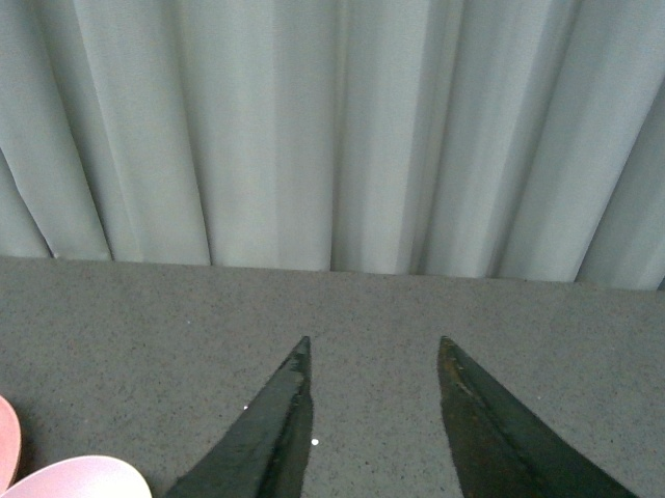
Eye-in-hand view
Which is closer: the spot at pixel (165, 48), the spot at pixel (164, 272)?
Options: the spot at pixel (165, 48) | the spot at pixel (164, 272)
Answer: the spot at pixel (165, 48)
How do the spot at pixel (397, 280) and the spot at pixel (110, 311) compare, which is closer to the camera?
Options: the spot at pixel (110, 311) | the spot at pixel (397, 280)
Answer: the spot at pixel (110, 311)
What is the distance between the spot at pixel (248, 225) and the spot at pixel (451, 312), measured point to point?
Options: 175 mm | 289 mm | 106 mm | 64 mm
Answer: 289 mm
